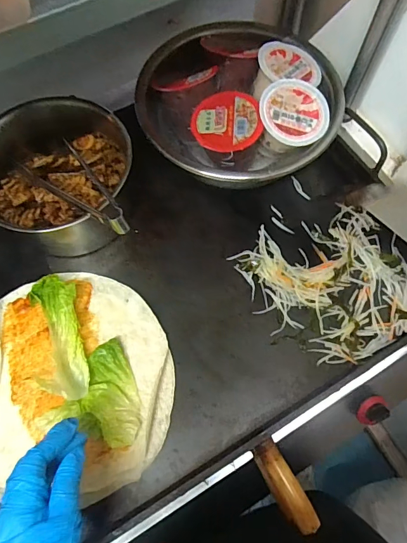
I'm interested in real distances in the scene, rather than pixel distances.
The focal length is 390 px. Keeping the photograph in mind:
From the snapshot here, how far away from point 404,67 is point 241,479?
718 millimetres

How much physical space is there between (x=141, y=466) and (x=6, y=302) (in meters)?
0.272

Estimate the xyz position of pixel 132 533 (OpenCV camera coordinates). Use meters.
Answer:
(-0.111, 0.407, 0.607)

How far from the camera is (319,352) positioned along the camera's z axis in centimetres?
48.1

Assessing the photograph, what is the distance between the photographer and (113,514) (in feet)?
1.397

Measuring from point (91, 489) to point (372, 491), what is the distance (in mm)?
629

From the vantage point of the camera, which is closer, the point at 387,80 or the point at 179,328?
the point at 179,328

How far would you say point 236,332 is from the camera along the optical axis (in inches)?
19.42

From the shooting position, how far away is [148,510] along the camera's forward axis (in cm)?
39.6

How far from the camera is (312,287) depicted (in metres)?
0.502

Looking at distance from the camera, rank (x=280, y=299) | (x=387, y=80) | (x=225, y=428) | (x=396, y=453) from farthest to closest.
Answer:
(x=396, y=453)
(x=387, y=80)
(x=280, y=299)
(x=225, y=428)

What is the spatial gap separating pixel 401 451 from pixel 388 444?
40 millimetres

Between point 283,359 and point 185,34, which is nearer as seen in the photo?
point 283,359

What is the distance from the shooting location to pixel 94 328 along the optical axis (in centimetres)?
49.4

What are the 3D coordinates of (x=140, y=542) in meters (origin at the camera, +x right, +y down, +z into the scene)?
(-0.099, 0.425, 0.614)

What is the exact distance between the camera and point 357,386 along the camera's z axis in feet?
2.218

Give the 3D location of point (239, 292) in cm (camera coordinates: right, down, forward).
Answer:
(4.8, 2.8, 51.2)

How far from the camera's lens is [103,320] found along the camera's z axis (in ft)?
1.634

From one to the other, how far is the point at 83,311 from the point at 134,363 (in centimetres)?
9.7

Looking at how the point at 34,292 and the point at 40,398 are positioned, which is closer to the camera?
the point at 40,398

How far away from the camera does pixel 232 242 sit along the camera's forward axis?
1.783ft

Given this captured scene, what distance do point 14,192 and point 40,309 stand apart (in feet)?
0.542

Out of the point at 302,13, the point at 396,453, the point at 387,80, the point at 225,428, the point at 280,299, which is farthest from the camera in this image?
the point at 396,453
